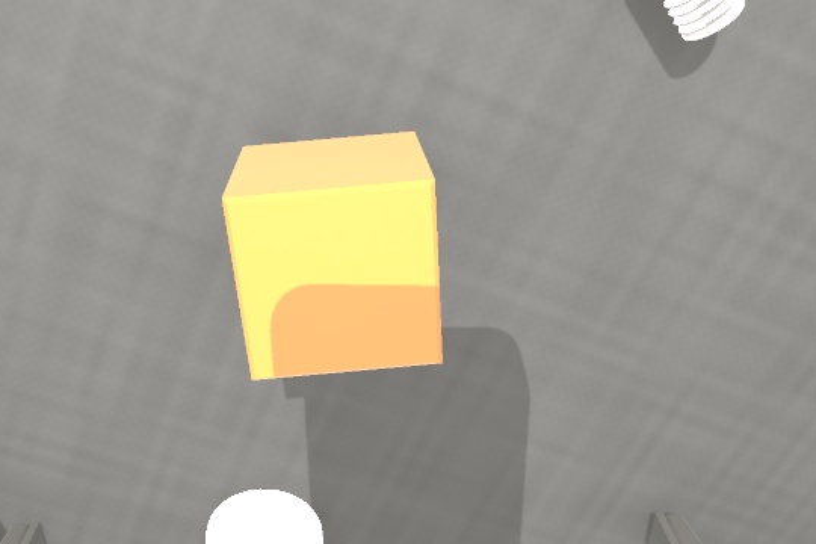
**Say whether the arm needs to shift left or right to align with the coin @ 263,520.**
Left.

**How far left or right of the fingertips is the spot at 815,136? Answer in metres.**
Right: 0.066 metres.

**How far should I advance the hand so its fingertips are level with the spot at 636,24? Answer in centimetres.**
Roughly 0.6 centimetres.

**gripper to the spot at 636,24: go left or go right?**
Right.

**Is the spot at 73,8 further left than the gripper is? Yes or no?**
Yes.

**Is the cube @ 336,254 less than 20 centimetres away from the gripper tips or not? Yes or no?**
Yes.

